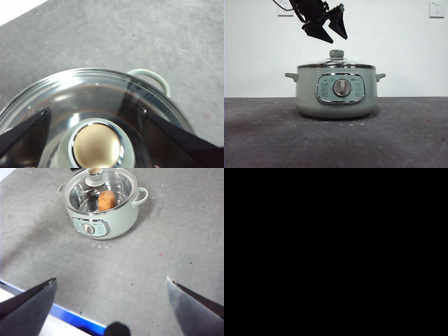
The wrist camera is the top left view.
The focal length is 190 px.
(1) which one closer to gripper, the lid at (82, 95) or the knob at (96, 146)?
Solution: knob
